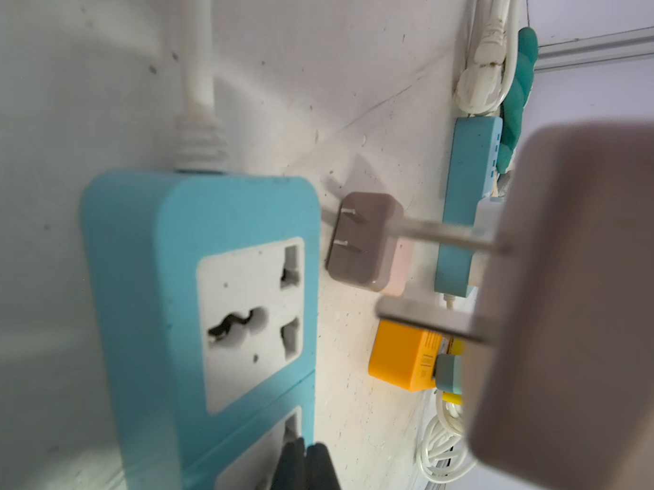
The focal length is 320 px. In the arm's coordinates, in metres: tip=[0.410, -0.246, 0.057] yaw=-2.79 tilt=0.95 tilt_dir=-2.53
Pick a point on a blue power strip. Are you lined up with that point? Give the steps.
Blue power strip: pixel (157, 295)
Spot straight below the gripper: (290, 449)
Offset right in the image ≈ -0.036 m
Offset up in the image ≈ 0.056 m
Image right, in the arm's axes = (cos(yaw), sin(yaw)) = (cos(-2.79), sin(-2.79)) = (-0.939, -0.344)
Image up, in the arm's axes = (-sin(yaw), cos(yaw)) = (0.344, -0.939)
Move = offset right * image right + offset up * image up = -0.036 * (-0.939, -0.344) + 0.056 * (0.344, -0.939) = (0.053, -0.040) m
Goal = tip + move = (0.410, -0.246) + (0.053, -0.040) = (0.463, -0.286) m
Distance to move = sqrt(0.053^2 + (-0.040)^2) = 0.066 m
Lined up (within 0.02 m)? 0.066 >= 0.02, so no
